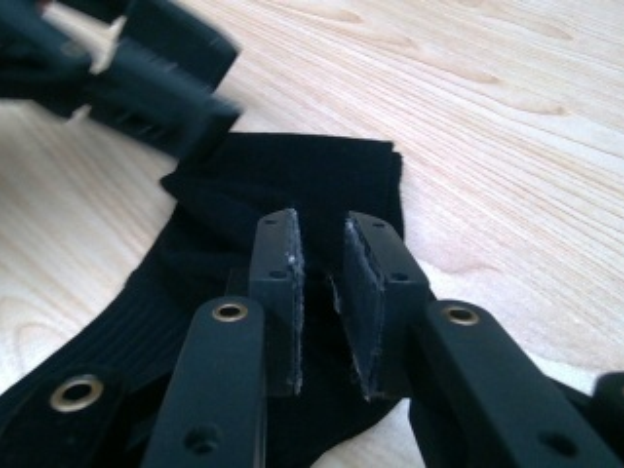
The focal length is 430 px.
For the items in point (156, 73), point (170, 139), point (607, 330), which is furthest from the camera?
point (607, 330)

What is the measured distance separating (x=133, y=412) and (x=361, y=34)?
0.23 metres

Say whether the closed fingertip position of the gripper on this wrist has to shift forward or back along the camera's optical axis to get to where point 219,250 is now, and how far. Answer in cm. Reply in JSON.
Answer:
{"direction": "forward", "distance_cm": 4.1}

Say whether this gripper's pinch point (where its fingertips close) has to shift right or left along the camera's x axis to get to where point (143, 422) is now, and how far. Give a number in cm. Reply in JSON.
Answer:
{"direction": "left", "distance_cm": 2.7}

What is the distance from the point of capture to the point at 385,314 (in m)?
0.08

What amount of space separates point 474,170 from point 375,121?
49 mm

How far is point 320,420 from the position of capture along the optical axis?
4.09 inches

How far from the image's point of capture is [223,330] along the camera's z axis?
0.07 m

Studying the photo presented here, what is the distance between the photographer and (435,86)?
0.692ft

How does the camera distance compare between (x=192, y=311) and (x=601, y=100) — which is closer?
(x=192, y=311)

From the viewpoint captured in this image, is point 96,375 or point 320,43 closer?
point 96,375

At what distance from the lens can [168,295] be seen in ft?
0.46

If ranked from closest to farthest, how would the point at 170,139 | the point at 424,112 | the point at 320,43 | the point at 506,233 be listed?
the point at 170,139 < the point at 506,233 < the point at 424,112 < the point at 320,43

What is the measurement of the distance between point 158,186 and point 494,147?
0.476ft

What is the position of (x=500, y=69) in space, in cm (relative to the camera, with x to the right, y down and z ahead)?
(9.4, -8.3, 21.8)

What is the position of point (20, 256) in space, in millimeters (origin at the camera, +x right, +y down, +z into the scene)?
(-113, 9, 156)

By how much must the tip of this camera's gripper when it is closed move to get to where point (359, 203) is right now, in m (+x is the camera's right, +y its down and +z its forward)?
(0.016, -0.018, 0.053)

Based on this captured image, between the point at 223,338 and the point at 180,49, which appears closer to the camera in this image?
the point at 223,338

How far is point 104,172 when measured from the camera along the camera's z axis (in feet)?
0.59

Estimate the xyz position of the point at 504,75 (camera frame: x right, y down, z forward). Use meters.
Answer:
(0.095, -0.079, 0.216)

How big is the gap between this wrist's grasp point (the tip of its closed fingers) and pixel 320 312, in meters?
0.02

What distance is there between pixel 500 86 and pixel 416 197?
8.4cm

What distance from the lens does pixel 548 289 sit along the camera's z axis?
0.496 feet

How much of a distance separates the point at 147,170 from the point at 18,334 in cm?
8.0

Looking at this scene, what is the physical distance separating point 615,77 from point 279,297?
0.736 feet

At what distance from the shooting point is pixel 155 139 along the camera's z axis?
126mm

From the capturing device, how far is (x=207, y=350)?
0.06 m
